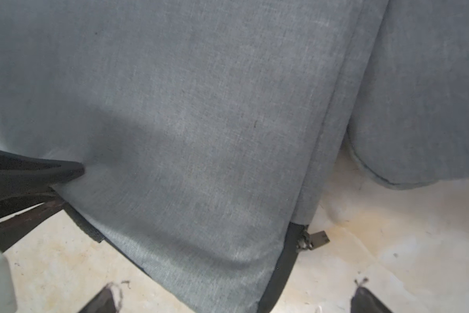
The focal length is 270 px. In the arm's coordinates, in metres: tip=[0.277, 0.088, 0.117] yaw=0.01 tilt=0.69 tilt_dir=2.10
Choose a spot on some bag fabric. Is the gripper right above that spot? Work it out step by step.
Bag fabric: pixel (184, 23)
Going straight down, the gripper lands at: (269, 254)
Error right in the image ≈ -0.052 m
Error up in the image ≈ 0.124 m
Image right, in the arm's axes = (cos(yaw), sin(yaw)) = (cos(0.01), sin(0.01)) = (1.000, 0.010)
Image up, in the arm's axes = (-sin(yaw), cos(yaw)) = (-0.010, 1.000)
Move = error right × image right + error up × image up = -0.052 × (1.000, 0.010) + 0.124 × (-0.010, 1.000) = (-0.053, 0.123) m
New position = tip + move = (0.277, 0.088) + (-0.053, 0.123) = (0.224, 0.211) m
Distance to move = √((-0.053)² + 0.123²) = 0.134 m
Lined up (within 0.02 m)? 0.134 ≥ 0.02, so no
